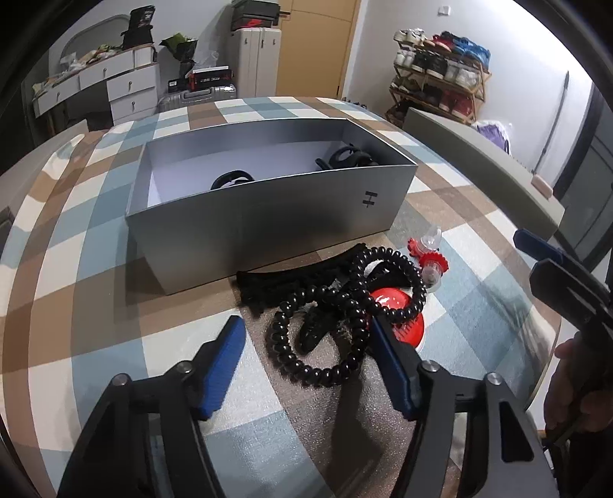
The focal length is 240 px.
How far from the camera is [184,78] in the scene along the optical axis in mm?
964

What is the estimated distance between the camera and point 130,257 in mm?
142

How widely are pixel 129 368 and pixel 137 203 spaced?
91mm

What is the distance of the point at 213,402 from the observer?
2.65 inches

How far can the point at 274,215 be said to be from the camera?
125mm

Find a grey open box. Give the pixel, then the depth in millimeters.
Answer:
(269, 221), 126 millimeters

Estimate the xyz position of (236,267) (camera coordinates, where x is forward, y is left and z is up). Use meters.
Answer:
(0.141, 0.043, -0.003)

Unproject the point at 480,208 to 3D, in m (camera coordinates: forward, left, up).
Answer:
(0.263, -0.247, 0.076)

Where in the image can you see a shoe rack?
(440, 76)

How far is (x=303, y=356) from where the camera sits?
4.71 inches

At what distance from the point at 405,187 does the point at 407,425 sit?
0.158 meters

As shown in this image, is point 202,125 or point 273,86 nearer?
point 202,125

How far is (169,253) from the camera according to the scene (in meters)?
0.107

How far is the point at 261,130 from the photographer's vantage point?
172 mm

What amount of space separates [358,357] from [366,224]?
99mm

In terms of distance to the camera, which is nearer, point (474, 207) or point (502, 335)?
point (502, 335)

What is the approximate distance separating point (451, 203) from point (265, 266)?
0.795ft

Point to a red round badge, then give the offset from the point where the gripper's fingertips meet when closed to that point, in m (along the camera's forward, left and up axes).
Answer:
(399, 303), offset (0.001, -0.055, 0.010)

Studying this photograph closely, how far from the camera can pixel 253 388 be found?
0.344 feet

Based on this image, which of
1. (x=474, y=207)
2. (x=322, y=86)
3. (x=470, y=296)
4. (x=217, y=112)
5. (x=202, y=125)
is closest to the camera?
(x=470, y=296)

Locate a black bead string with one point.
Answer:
[345, 318]
